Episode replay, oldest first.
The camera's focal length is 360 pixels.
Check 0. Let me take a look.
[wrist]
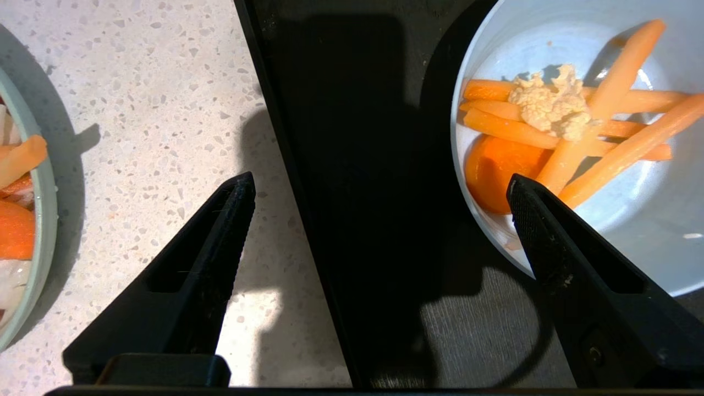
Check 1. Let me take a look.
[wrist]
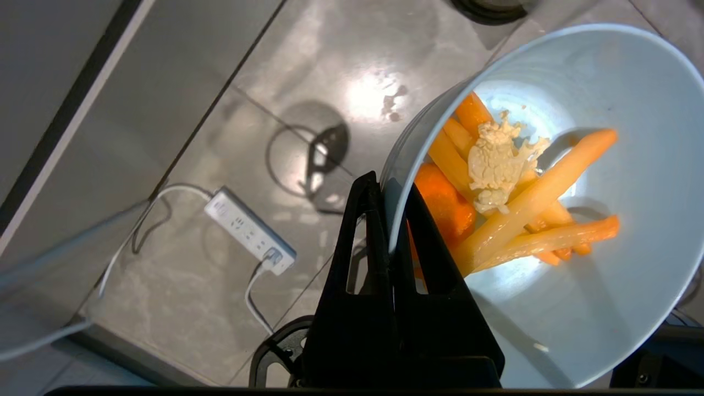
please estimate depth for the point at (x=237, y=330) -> 82.6 cm
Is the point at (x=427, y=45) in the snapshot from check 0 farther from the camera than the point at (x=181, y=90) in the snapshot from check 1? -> no
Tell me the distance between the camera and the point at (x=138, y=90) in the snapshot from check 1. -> 34.0 cm
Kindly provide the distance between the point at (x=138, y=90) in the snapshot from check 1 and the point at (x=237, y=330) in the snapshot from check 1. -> 63.4 cm
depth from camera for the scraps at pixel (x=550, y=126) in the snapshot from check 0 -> 14.1 cm
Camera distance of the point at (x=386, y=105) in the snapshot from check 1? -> 70.6 cm
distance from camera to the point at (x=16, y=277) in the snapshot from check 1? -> 36.7 cm
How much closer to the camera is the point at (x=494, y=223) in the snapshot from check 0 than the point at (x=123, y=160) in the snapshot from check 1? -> 26.7 cm
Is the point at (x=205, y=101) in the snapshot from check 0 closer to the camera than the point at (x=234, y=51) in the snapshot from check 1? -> yes
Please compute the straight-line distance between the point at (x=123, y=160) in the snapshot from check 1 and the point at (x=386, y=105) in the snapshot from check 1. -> 46.4 cm
